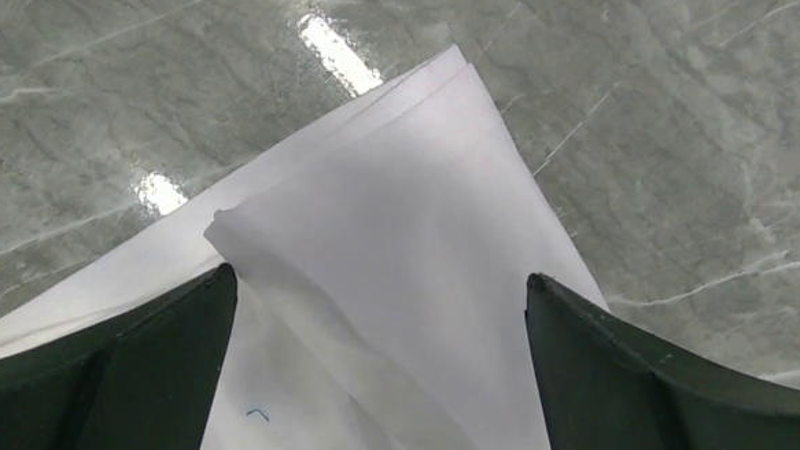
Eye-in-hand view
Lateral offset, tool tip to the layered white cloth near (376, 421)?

left by 0.002 m

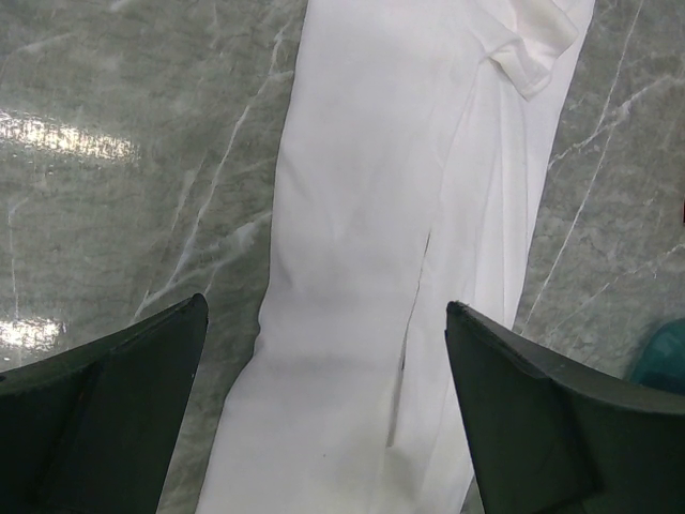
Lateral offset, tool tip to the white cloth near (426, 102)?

right by 0.063 m

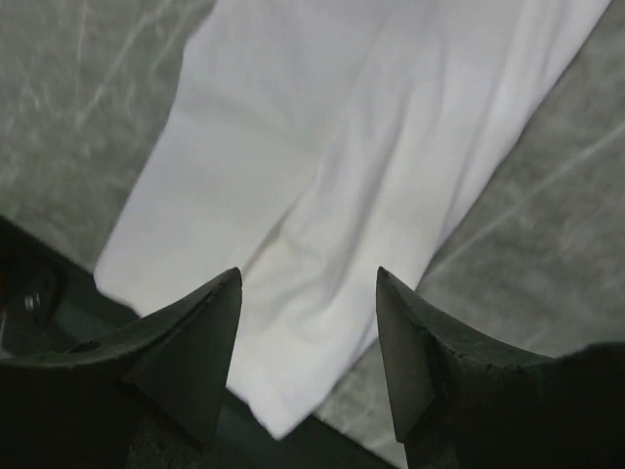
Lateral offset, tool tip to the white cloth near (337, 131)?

right by 0.016 m

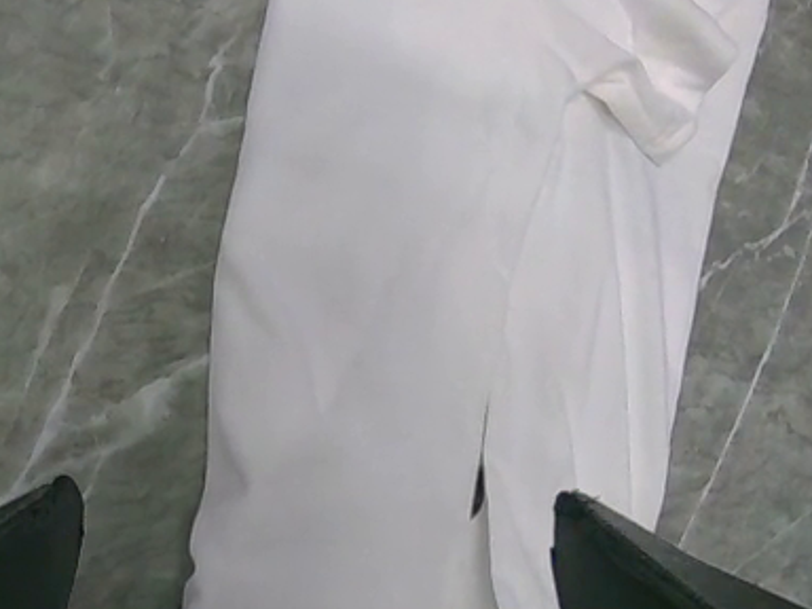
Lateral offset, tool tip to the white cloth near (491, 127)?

right by 0.061 m

